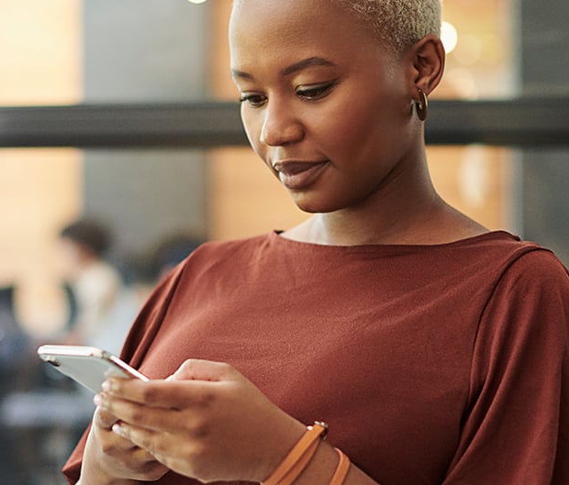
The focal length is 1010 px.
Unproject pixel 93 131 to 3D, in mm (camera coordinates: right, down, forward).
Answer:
(-394, -229, 2122)

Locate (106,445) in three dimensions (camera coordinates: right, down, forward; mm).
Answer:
(-160, 183, 923)

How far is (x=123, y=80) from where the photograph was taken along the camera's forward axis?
2572 mm

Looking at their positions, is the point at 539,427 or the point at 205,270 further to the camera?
the point at 205,270

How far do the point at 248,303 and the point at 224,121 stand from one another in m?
1.09

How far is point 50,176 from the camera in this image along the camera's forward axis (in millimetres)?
2765

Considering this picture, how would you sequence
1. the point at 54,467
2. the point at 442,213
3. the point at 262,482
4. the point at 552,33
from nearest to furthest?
the point at 262,482
the point at 442,213
the point at 552,33
the point at 54,467

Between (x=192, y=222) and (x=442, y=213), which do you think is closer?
(x=442, y=213)

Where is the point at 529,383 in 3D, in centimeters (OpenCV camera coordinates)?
(21, 12, 86)

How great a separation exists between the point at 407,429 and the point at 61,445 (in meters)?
2.09

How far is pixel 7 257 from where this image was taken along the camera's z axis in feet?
9.26

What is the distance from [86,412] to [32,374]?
0.62ft

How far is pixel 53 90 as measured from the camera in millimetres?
2681

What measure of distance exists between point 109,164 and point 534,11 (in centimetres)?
117

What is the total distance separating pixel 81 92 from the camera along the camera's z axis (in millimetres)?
2638

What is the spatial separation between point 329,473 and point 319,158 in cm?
28

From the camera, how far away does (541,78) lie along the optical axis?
2351mm

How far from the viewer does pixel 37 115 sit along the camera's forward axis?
2125 millimetres

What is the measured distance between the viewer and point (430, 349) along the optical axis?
2.92 ft

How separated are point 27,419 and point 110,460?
6.52ft

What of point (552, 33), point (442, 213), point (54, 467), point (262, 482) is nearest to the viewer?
point (262, 482)

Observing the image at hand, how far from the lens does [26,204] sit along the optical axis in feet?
9.17

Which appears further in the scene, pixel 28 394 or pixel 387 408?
pixel 28 394
